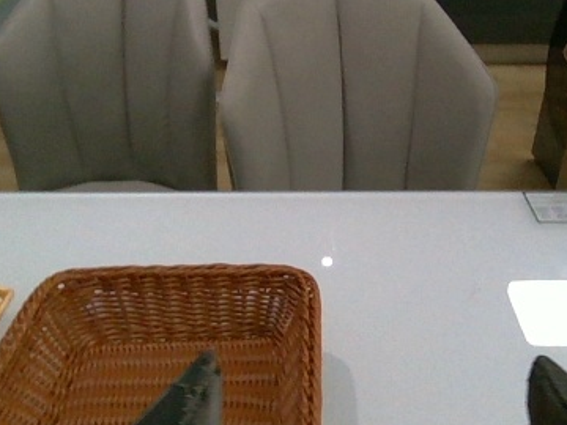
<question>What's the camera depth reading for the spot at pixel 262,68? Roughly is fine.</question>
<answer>Approximately 1.04 meters.</answer>
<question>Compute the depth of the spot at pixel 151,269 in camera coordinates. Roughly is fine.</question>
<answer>0.56 meters from the camera.</answer>
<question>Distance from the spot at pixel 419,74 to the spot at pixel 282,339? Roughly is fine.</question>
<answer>They're about 0.63 meters apart.</answer>
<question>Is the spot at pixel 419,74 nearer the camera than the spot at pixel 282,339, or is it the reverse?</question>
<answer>The closer one is the spot at pixel 282,339.</answer>
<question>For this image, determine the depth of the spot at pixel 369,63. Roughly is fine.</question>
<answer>It's roughly 1.04 meters from the lens.</answer>
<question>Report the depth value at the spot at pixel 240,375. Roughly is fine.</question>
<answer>Roughly 0.53 meters from the viewpoint.</answer>
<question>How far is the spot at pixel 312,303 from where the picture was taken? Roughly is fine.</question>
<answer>The camera is 0.52 meters from the spot at pixel 312,303.</answer>
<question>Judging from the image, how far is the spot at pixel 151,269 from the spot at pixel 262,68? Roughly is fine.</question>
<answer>Around 0.56 meters, point to point.</answer>
